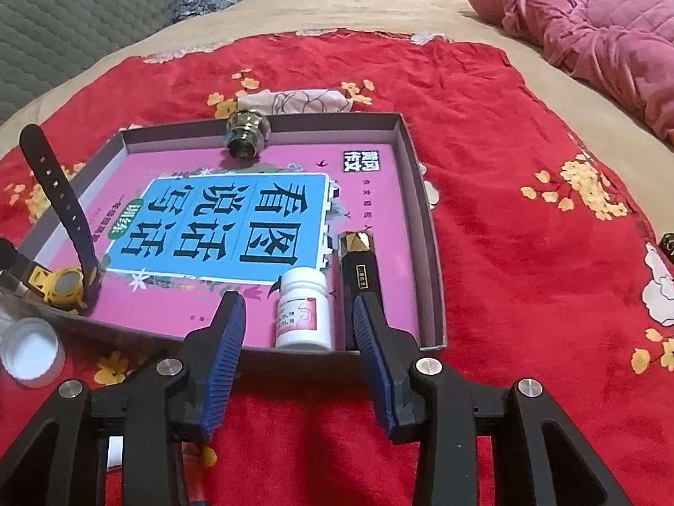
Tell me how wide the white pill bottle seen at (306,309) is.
Approximately 1.1 in.

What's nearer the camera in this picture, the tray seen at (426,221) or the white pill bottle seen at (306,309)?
I'd say the white pill bottle.

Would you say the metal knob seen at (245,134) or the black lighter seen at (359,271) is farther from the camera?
I think the metal knob.

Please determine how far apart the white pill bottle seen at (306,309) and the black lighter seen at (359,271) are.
Just about 1.5 in.

